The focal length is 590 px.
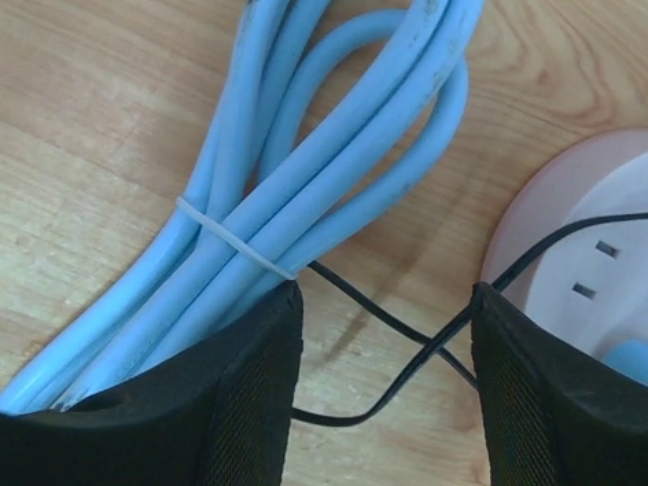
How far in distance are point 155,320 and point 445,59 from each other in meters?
0.084

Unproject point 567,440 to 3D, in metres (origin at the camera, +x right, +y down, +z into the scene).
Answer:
(0.027, 0.022, 0.064)

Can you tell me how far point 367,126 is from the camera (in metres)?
0.127

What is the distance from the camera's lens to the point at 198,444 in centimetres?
7.2

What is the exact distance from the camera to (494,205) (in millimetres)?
173

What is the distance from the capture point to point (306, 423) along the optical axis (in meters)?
0.183

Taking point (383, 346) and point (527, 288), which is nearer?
point (527, 288)

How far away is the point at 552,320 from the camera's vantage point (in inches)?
6.01

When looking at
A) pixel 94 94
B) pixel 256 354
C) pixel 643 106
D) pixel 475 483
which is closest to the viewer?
pixel 256 354

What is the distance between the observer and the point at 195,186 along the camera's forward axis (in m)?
0.138

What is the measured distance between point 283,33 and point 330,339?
86mm

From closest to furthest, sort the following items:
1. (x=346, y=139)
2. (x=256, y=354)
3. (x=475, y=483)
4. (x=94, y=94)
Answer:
1. (x=256, y=354)
2. (x=346, y=139)
3. (x=94, y=94)
4. (x=475, y=483)

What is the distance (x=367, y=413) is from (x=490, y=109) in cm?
9.9

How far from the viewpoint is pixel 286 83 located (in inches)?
5.64

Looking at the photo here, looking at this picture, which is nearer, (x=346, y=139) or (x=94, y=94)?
(x=346, y=139)

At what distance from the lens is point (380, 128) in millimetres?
126

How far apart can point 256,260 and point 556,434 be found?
3.03 inches

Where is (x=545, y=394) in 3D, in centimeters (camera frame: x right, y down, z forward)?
(3.0, 2.1, 7.9)

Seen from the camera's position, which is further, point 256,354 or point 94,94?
point 94,94

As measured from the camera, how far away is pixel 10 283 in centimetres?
15.8

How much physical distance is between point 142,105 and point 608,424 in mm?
130

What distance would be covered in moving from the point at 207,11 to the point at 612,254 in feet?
0.400

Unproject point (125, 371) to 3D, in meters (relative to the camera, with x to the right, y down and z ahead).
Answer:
(-0.042, 0.027, 0.133)
